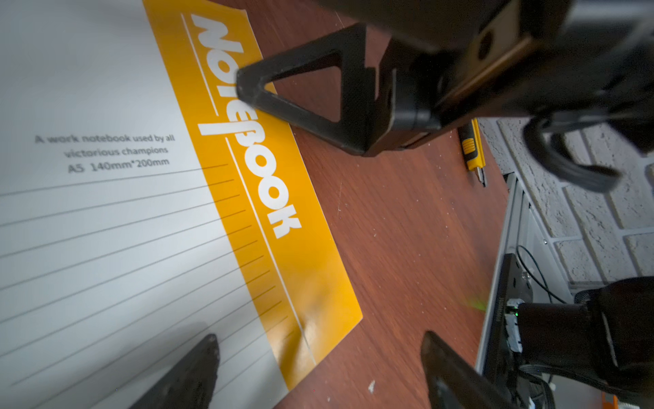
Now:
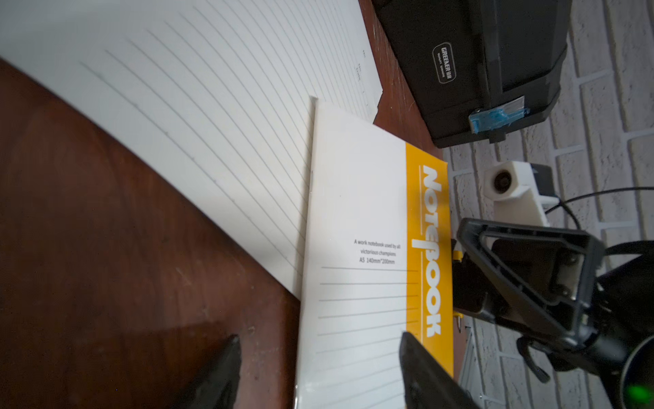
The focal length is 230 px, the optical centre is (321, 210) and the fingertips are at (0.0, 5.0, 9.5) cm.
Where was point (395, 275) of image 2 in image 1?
[178, 179]
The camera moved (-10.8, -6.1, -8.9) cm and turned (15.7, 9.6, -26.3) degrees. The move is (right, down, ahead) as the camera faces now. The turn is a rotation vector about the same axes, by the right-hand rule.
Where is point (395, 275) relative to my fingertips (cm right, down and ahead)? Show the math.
Same point in image 1: (178, 179)
Lens distortion: small
Corrected for the turn = (178, 179) rotated by (-15.7, -9.6, 26.3) degrees = (144, 166)
Parallax in x = 144 − 395 = -251 px
Pixels from centre = 144 − 321 = -177 px
Depth = (focal length × move right − pixels from centre × move ahead) / parallax = (230 × (-10.8) − (-177) × (-8.9)) / (-251) = (-2484 − 1575.3) / (-251) = -4059.3 / (-251) = 16.2 cm
Right of the camera ≈ 5.2 cm
Down from the camera ≈ 4.3 cm
Offset = (right, down, depth) − fingertips = (5.2, 4.3, 16.2) − (0.0, 5.0, 9.5) = (5.2, -0.7, 6.7) cm
Is that point where the fingertips would close? no
